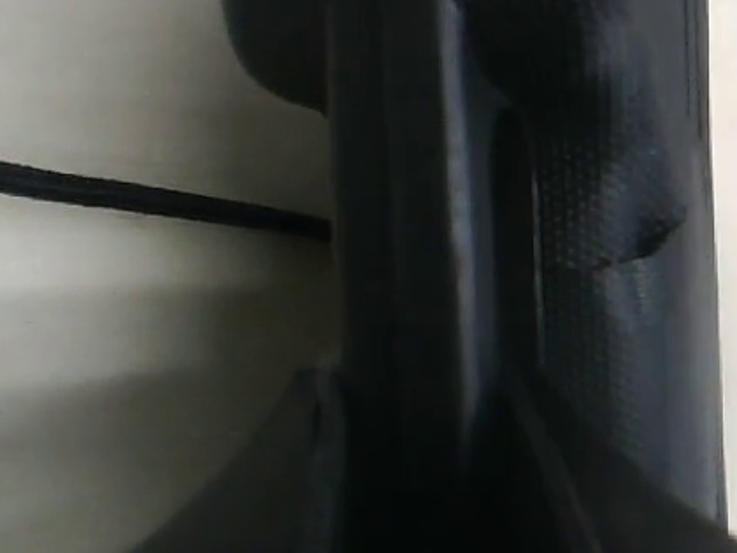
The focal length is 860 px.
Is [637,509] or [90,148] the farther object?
[90,148]

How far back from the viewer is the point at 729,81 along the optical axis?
389 millimetres

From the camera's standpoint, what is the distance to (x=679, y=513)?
0.252 feet

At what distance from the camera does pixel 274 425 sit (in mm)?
99

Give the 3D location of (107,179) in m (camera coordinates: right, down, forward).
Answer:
(-0.063, -0.023, 0.212)

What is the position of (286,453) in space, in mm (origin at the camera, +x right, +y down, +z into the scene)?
(-8, 18, 92)

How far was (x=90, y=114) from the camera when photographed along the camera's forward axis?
21.4 cm

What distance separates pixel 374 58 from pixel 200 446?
150mm

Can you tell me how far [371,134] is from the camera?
9.8 centimetres

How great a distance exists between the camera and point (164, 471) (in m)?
0.219

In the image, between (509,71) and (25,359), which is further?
(25,359)

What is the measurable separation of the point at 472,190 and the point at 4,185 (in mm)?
139

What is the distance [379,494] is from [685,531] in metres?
0.037

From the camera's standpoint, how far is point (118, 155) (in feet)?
0.713

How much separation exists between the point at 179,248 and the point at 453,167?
14.2 centimetres

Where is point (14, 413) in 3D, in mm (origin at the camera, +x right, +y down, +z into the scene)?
(-78, 30, 200)

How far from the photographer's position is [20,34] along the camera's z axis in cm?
20.4

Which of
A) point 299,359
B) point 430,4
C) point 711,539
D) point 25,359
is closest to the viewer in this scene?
point 711,539

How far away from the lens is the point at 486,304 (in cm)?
10.0

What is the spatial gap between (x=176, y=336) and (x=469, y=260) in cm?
14.0

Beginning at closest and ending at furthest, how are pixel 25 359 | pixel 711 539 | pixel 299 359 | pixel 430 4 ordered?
pixel 711 539, pixel 430 4, pixel 25 359, pixel 299 359

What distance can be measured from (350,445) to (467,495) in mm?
15

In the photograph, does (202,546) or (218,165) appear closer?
(202,546)
